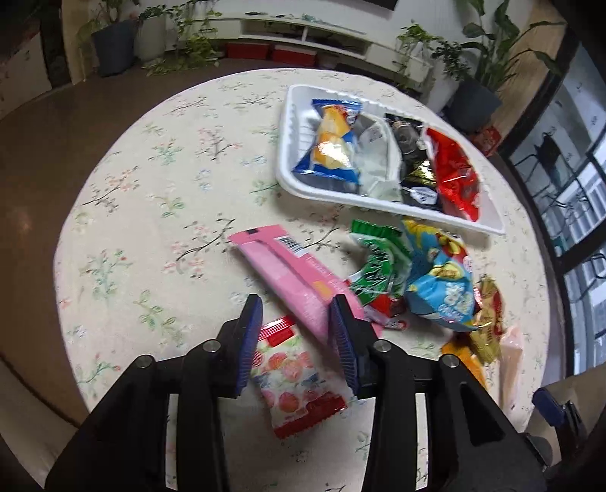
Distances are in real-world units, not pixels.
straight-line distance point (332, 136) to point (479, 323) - 21.3 cm
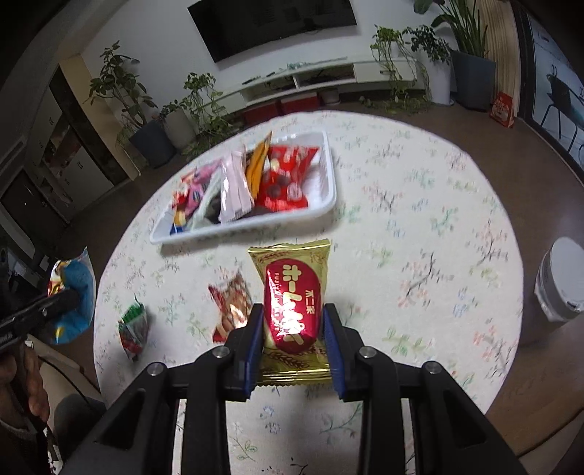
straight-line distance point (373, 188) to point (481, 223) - 14.3 cm
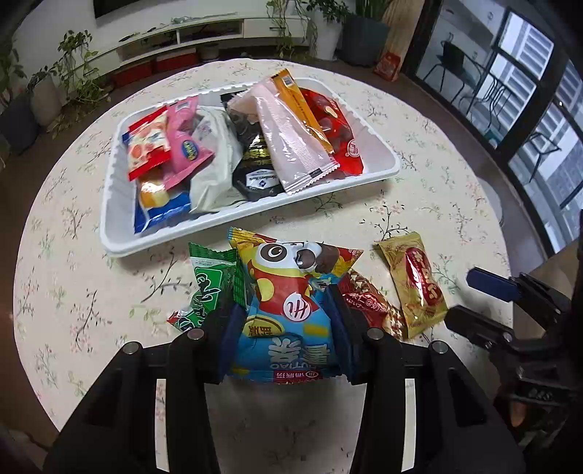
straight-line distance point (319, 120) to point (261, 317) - 16.6 cm
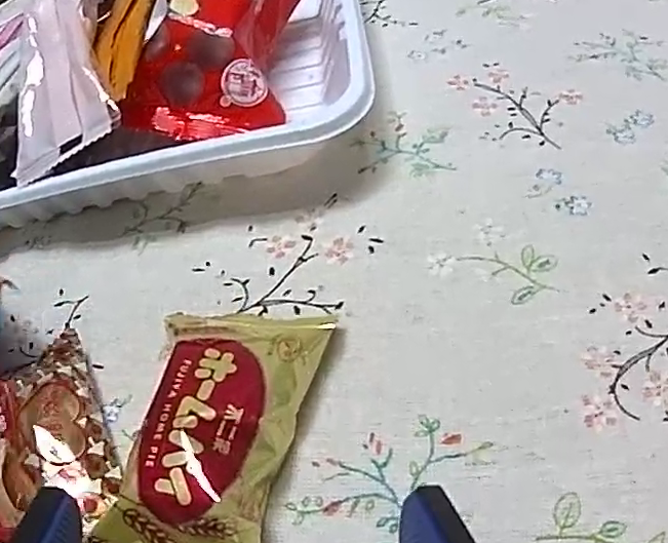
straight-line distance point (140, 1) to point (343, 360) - 17.3 cm
